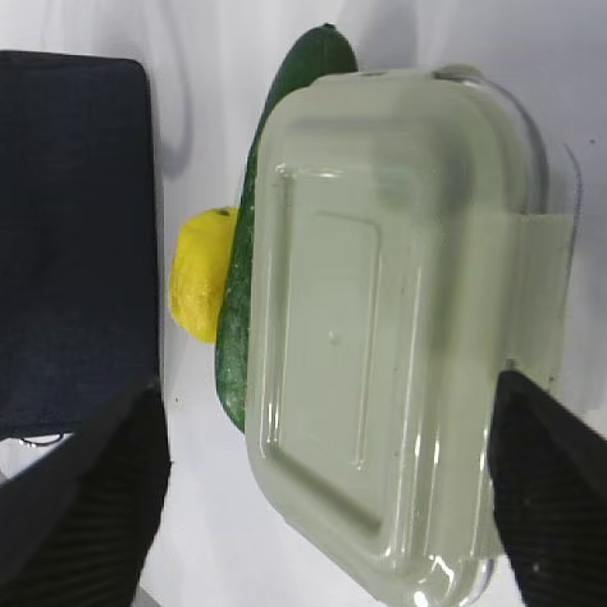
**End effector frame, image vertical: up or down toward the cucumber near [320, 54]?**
Shift up.

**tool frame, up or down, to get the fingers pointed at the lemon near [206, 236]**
The gripper should go down.

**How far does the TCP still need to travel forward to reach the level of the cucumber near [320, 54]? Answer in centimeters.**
Looks like 14.6 cm.

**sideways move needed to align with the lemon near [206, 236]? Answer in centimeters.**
Roughly 5.0 cm to the left.

